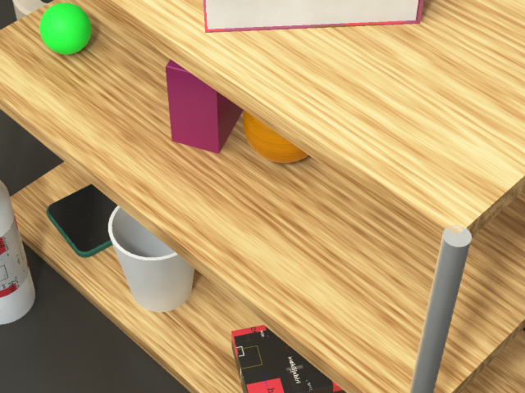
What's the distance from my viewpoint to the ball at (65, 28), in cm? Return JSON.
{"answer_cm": 85.4}
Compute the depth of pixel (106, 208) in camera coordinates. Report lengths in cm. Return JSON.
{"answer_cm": 101.8}
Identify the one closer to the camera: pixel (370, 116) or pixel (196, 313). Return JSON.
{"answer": "pixel (370, 116)"}
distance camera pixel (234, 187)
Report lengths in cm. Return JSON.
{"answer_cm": 78.7}
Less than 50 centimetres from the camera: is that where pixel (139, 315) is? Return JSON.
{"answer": false}
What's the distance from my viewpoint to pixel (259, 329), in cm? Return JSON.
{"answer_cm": 90.0}
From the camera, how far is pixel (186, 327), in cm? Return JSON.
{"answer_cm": 93.6}
